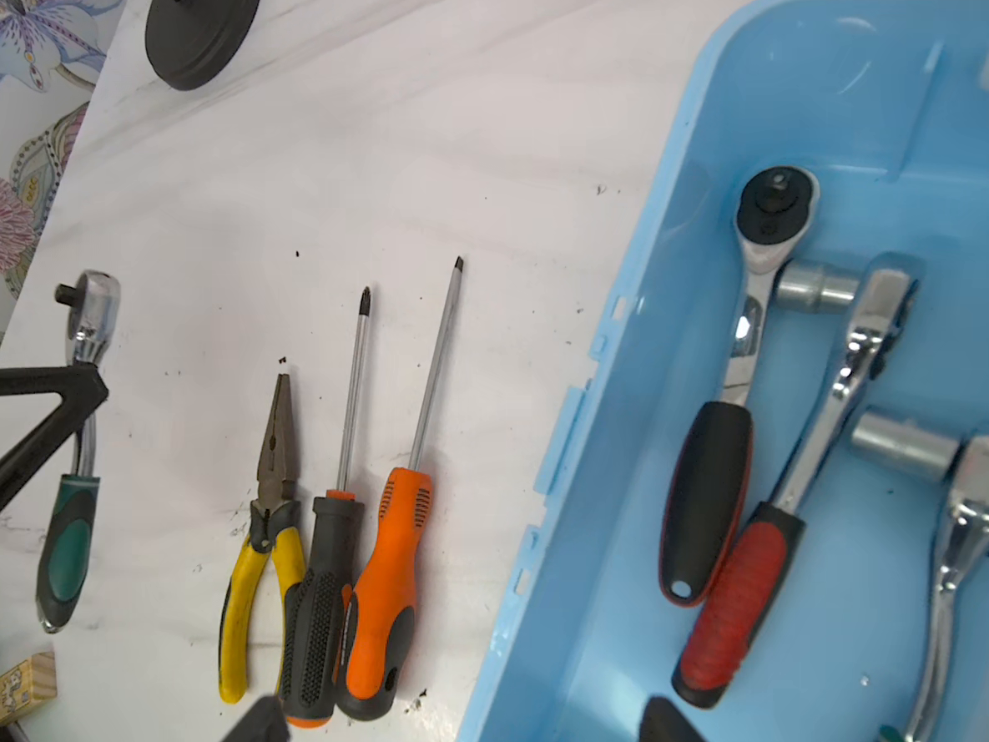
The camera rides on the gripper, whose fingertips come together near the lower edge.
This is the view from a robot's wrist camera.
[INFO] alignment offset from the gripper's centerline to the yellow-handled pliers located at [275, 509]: 93 mm to the left, 87 mm down.
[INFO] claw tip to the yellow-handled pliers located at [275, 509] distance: 222 mm.
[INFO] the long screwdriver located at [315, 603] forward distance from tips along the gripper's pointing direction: 130 mm.
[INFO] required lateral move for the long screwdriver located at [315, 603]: Left.
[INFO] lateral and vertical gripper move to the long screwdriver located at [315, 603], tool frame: 62 mm to the left, 98 mm down.
